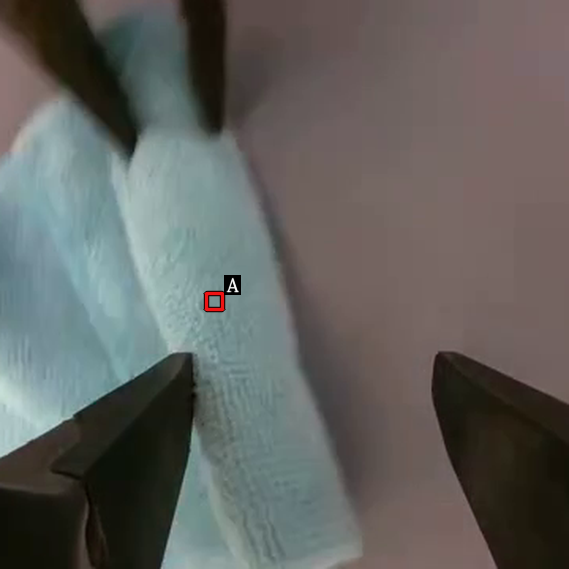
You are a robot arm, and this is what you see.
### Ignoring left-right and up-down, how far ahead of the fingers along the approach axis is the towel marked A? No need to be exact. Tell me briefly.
Roughly 1 in ahead of the tips.

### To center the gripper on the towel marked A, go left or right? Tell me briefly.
Left, that's it.

